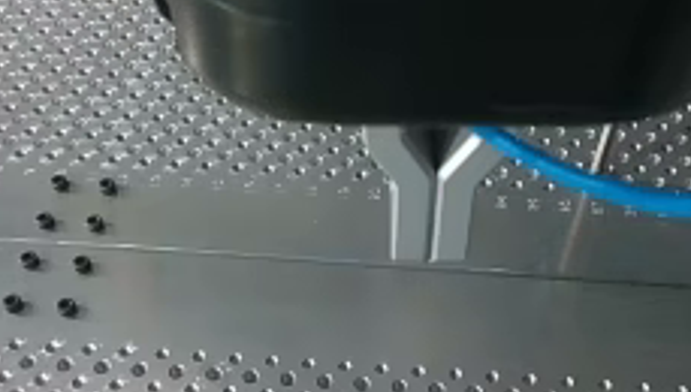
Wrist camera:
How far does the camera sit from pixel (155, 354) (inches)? 19.8 in
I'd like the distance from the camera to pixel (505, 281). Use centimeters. 53.4 cm
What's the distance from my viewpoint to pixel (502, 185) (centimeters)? 58.4 cm
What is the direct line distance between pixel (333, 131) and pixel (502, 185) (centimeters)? 12.1 cm
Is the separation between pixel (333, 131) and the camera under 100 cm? yes
